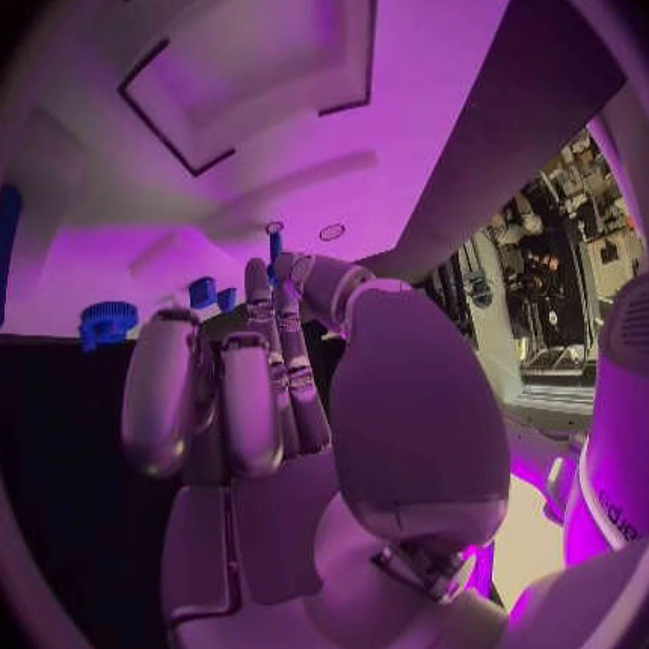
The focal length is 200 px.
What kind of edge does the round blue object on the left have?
A toothed, ridged edge

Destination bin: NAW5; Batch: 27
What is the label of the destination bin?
The destination bin is labelled NAW5.

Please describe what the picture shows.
The picture shows a robotic hand with its fingertips close to a thin blue piece over a pale surface lit in purple, with other blue parts nearby.

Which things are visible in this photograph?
A robotic hand, several blue parts, a pale board with outlined shapes, and a cluttered area in the background are visible.

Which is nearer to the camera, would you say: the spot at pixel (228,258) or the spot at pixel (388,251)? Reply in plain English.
In the comparison between the spot at pixel (228,258) and the spot at pixel (388,251), the closer to the camera is the spot at pixel (228,258).

